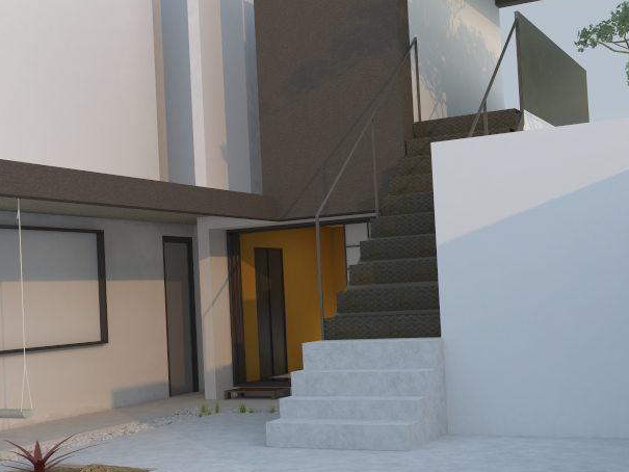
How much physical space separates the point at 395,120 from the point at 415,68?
0.76 metres

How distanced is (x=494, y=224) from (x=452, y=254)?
0.40m

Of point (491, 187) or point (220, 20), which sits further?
point (220, 20)

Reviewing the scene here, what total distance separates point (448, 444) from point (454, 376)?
0.63 m

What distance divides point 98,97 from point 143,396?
357cm

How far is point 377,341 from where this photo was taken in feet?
23.2

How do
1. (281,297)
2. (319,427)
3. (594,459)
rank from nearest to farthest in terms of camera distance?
(594,459) → (319,427) → (281,297)

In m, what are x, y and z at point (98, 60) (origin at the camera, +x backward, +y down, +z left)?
(-10.86, -2.03, 2.50)

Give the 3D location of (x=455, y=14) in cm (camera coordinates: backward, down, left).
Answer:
(-1126, -272, -174)

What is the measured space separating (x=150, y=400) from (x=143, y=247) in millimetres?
1853

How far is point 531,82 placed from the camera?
976cm

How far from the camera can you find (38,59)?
10044 mm

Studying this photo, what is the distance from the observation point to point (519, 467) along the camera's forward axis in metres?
5.50

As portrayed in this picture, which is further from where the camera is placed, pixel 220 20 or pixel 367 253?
pixel 220 20

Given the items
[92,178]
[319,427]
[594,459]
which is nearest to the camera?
[594,459]

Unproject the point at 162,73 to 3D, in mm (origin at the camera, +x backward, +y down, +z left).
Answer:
(-12541, -2185, 2034)

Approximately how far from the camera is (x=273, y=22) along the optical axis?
1036 cm

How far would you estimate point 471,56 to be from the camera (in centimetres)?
1166

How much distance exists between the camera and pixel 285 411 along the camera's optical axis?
701cm

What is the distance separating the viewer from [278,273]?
12.4 metres

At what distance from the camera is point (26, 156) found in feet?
32.1

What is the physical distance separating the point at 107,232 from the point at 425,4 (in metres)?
4.47

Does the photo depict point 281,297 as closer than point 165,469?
No
